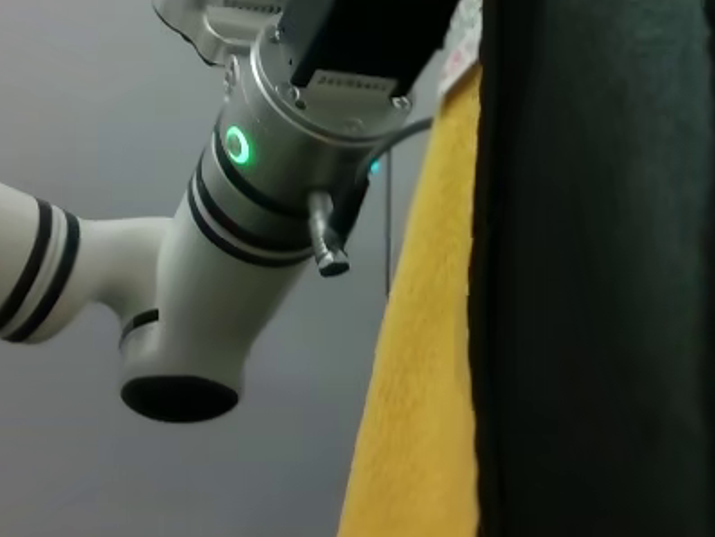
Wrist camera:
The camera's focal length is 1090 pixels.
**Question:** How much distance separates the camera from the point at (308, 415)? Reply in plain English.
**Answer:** The point at (308, 415) has a depth from the camera of 72.7 cm.

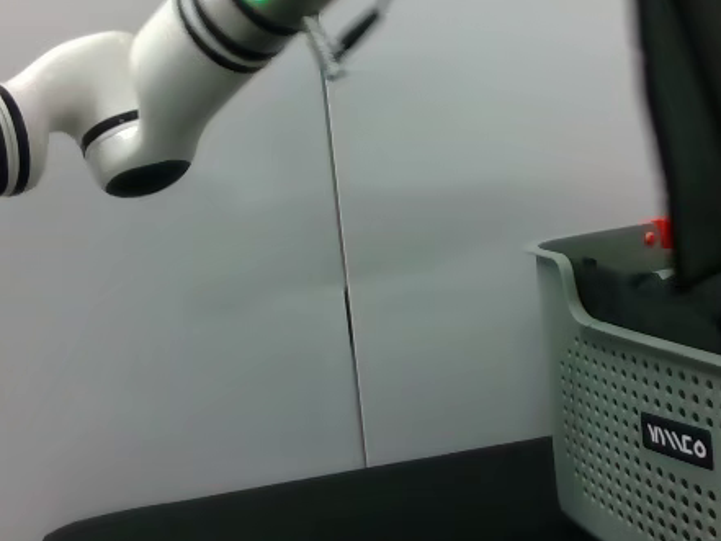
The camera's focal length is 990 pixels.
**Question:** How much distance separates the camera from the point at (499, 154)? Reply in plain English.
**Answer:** The point at (499, 154) has a depth from the camera of 79.4 cm.

